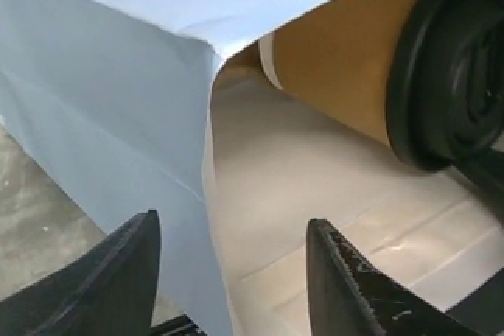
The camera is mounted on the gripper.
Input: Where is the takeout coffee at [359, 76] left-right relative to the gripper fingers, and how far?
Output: 4.6 cm to the right
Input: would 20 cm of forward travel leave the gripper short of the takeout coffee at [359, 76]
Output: no
